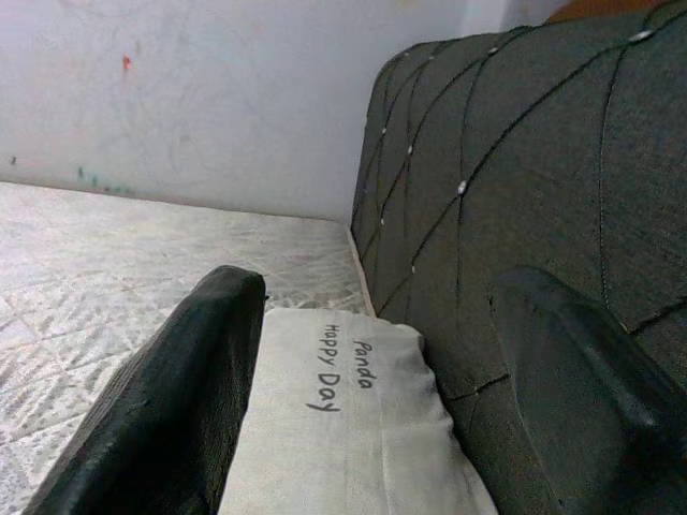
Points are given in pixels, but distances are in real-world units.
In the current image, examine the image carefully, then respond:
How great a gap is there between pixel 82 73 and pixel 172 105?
243 millimetres

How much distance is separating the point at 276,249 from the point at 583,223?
86.2 cm

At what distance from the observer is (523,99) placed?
0.43 metres

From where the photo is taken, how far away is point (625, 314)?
267 mm

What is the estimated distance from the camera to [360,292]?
960 millimetres

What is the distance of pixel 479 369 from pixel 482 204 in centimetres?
17.4

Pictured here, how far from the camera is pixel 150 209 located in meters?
1.22

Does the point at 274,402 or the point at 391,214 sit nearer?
the point at 274,402

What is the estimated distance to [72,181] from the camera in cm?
128.3

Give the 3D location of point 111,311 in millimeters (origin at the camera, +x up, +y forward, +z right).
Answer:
(-105, 768, -412)

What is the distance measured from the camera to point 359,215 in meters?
1.20

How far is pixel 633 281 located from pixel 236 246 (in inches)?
36.69

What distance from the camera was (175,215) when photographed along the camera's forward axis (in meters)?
1.22

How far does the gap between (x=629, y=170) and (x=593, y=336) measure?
0.26 metres

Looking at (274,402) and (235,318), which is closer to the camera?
(235,318)

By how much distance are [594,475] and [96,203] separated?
4.473 ft

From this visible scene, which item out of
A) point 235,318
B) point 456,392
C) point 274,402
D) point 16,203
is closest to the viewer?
point 235,318

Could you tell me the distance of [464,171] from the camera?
531 millimetres

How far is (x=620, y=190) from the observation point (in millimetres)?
285

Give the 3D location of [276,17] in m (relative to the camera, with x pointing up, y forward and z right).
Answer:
(0.619, 1.146, -0.178)

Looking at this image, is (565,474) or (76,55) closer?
(565,474)

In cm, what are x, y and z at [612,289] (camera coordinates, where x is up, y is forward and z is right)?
(-2.4, 27.9, 17.2)

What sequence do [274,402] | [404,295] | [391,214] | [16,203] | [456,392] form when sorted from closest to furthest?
[274,402] < [456,392] < [404,295] < [391,214] < [16,203]
